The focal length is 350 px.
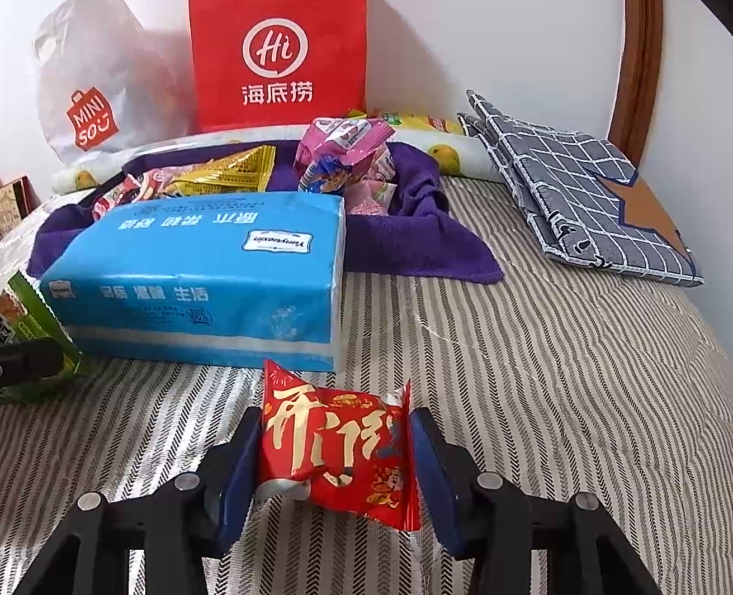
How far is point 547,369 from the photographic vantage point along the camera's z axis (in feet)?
0.563

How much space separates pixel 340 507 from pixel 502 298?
171 millimetres

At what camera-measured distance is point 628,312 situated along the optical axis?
0.219 meters

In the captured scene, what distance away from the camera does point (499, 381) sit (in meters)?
0.162

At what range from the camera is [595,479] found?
0.384 feet

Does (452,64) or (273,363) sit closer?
(273,363)

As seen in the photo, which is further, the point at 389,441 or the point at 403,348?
the point at 403,348

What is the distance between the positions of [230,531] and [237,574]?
0.048 metres

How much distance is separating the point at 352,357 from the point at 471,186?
0.983 feet

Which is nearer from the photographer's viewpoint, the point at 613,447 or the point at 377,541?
the point at 377,541

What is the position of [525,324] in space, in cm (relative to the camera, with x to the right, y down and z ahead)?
(9.9, 1.5, 19.8)

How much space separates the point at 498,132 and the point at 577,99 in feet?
1.001

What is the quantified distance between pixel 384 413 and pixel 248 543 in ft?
0.228

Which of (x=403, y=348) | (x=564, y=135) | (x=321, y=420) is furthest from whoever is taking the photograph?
(x=564, y=135)

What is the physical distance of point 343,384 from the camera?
155mm

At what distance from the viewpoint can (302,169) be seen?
27.8 cm

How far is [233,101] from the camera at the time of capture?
0.384m

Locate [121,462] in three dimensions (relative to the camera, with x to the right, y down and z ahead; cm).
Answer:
(-10.5, 7.0, 10.8)

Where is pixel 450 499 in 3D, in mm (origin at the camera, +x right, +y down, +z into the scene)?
(21, 46, 69)

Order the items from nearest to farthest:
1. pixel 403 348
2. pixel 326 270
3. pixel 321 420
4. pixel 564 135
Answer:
pixel 321 420 < pixel 326 270 < pixel 403 348 < pixel 564 135

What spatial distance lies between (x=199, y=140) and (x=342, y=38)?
0.216 m

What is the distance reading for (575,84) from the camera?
1.406ft

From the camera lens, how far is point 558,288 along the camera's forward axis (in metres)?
0.233
